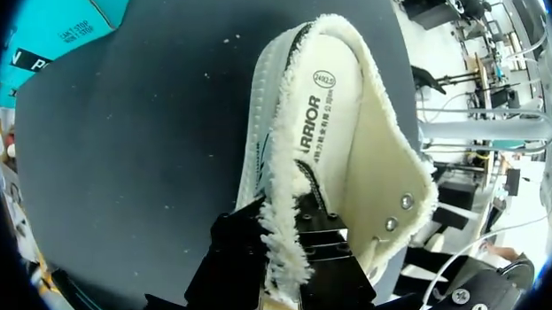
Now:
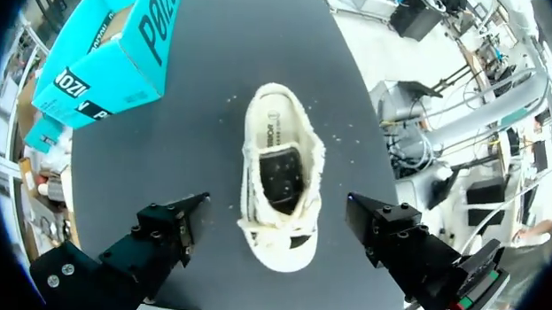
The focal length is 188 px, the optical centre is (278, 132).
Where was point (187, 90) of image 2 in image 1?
[157, 19]
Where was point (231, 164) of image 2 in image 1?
[219, 157]
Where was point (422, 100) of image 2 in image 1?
[423, 89]
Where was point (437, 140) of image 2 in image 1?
[428, 134]
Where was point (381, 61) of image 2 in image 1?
hidden
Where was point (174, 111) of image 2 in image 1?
[130, 53]
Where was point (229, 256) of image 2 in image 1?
hidden
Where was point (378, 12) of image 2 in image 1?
out of view
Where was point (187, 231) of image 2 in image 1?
on the gripper
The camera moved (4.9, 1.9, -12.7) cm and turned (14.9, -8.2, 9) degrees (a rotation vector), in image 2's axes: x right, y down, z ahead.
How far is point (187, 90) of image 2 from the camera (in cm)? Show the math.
In image 1: (157, 19)
Lens distortion: too large to triangulate
Estimated depth ≈ 30.0 cm
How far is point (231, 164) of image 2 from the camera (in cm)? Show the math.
In image 1: (219, 157)
Lens distortion: small
Without the rotation = (219, 157) rotated by (-14.9, 8.2, -9) degrees = (253, 215)
Disparity in y = 215 - 164 = 51 px
Pixels from centre = 215 - 132 = 83 px
Depth = (focal length · move down - pixels from centre · move ahead) / disparity = (188 · 1.9 - 83 · (-12.7)) / 51 = (357.2 - (-1054.1)) / 51 = 1411.3 / 51 = 27.7 cm
